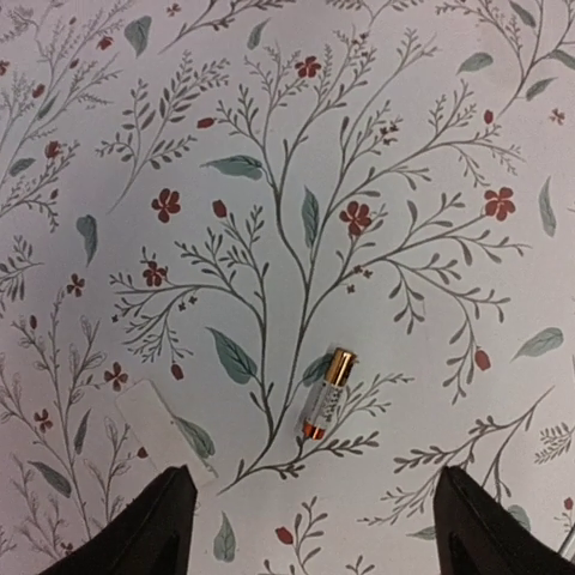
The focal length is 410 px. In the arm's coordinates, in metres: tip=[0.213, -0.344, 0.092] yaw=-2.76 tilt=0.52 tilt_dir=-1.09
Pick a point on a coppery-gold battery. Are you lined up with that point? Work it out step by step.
Coppery-gold battery: at (320, 412)
Spot straight below the gripper: (324, 414)
Error right in the picture ≈ -0.002 m
Error up in the picture ≈ 0.001 m
Picture right, in the arm's axes = (cos(yaw), sin(yaw)) = (cos(-2.76), sin(-2.76)) = (-0.928, -0.372)
Picture up, in the arm's axes = (-sin(yaw), cos(yaw)) = (0.372, -0.928)
Move = error right × picture right + error up × picture up = -0.002 × (-0.928, -0.372) + 0.001 × (0.372, -0.928) = (0.002, 0.000) m
New position = tip + move = (0.213, -0.344) + (0.002, 0.000) = (0.215, -0.344) m
Distance to move = √(0.002² + 0.000²) = 0.002 m
Lined up (within 0.02 m)? 0.002 < 0.02, so yes
